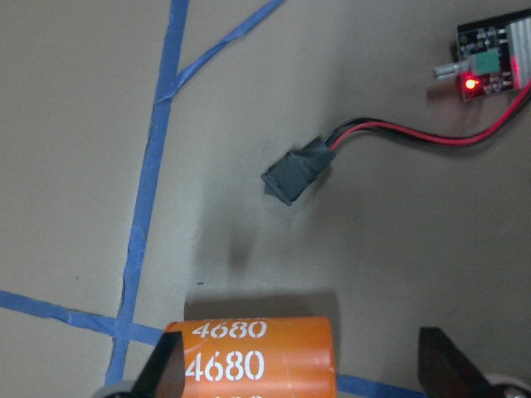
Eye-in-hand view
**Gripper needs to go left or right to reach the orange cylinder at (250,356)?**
left

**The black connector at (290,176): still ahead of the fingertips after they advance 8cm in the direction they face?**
no

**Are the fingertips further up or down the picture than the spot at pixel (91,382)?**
up

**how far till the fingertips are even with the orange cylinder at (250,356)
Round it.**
1cm

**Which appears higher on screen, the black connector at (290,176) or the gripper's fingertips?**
the black connector at (290,176)

